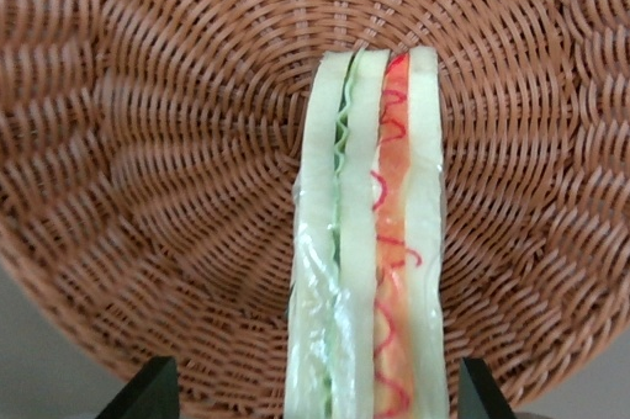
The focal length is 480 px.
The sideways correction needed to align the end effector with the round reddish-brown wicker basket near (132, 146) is 0.095m to the left.
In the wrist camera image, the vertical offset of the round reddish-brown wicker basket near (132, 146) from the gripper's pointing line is 0.072m up.
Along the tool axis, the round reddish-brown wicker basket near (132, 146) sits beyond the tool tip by 0.078m.
